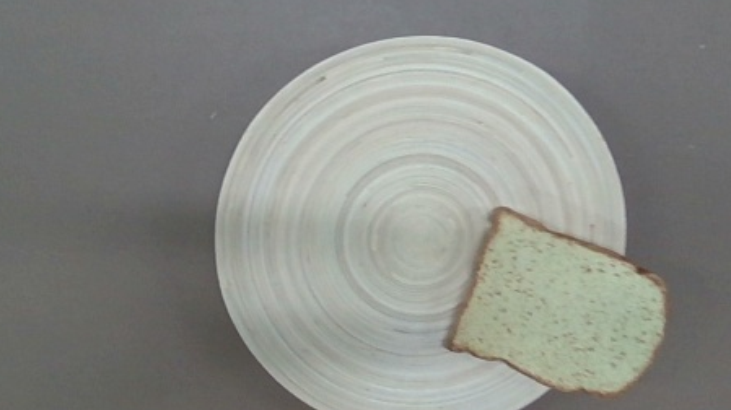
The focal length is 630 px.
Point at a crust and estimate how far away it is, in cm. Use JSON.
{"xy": [500, 212], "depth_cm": 47.4}
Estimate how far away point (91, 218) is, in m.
0.49
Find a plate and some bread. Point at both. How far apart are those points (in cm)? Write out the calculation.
Plate: at (370, 171), depth ≈ 47.8 cm
Bread: at (559, 308), depth ≈ 46.6 cm
Offset across the image ≈ 17.3 cm
Depth offset = 47.8 − 46.6 = 1.2 cm
Straight-line distance = √(offset across the image² + depth offset²) = √(17.3² + 1.2²) = 17.3 cm
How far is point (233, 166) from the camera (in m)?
0.44
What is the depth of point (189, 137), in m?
0.48
